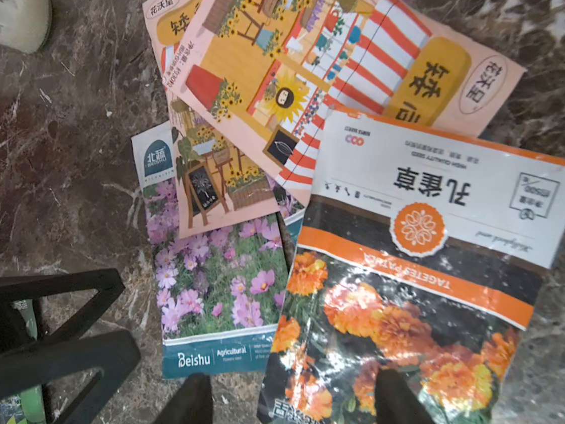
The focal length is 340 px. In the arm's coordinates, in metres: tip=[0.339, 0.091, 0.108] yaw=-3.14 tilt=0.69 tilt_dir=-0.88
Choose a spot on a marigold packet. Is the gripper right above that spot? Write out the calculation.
Marigold packet: at (413, 314)
Spot straight below the gripper: (374, 312)
Offset right in the picture ≈ 0.018 m
Offset up in the picture ≈ 0.000 m
Picture right, in the arm's axes = (cos(yaw), sin(yaw)) = (cos(-3.14), sin(-3.14)) = (-1.000, -0.002)
Picture up, in the arm's axes = (-sin(yaw), cos(yaw)) = (0.002, -1.000)
Move = offset right · picture right + offset up · picture up = 0.018 · (-1.000, -0.002) + 0.000 · (0.002, -1.000) = (-0.018, 0.000) m
Target = tip + move = (0.339, 0.091) + (-0.018, 0.000) = (0.321, 0.091) m
Distance to move = √((-0.018)² + 0.000²) = 0.018 m
Lined up (within 0.02 m)? 0.018 < 0.02, so yes
